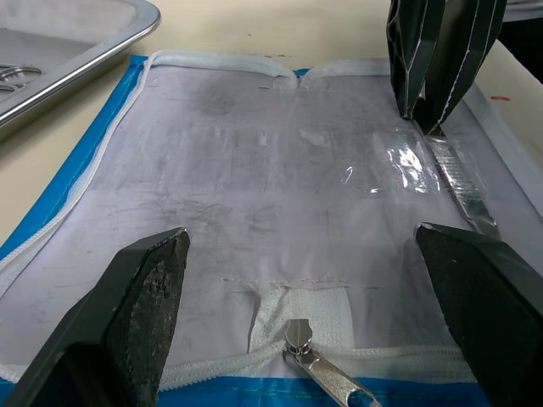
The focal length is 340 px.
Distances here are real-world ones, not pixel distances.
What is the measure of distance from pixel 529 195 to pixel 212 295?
122 millimetres

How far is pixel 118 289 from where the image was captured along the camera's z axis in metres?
0.06

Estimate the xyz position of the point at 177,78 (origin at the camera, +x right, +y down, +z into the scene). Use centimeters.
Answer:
(-5.3, -6.9, 18.5)

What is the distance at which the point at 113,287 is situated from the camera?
6.3 cm

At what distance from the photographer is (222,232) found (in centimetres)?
11.6

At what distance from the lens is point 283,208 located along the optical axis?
12.1 cm

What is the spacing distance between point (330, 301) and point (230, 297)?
0.097 feet

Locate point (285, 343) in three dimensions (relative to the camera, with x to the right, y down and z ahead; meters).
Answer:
(0.003, 0.037, 0.089)

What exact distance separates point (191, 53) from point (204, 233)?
5.06 inches

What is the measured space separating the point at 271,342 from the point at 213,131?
3.83 inches

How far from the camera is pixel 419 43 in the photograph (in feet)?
0.39

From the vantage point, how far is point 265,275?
10.5cm

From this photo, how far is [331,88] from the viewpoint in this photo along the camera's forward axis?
0.574 ft

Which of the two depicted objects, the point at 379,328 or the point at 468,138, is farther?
the point at 468,138

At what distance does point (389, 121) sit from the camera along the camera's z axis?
0.15 metres

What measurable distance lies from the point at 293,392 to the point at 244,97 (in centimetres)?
13.7

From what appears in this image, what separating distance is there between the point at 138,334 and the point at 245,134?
0.343 ft

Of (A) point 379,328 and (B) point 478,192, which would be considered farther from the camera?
(B) point 478,192

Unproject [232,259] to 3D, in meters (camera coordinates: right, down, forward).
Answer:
(-0.013, 0.018, 0.109)

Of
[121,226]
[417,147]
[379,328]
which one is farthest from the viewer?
[417,147]

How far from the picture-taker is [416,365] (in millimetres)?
84

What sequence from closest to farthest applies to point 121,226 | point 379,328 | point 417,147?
point 379,328, point 121,226, point 417,147

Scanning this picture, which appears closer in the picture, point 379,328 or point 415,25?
point 379,328
